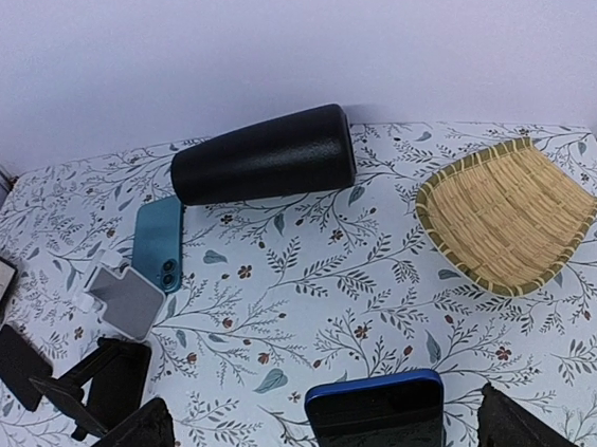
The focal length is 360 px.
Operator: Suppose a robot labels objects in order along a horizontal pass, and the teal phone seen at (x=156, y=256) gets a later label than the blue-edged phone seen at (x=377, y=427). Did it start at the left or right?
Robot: right
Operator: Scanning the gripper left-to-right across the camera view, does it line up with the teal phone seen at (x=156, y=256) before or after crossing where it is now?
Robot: before
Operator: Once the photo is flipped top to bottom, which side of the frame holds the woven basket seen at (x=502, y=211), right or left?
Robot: right
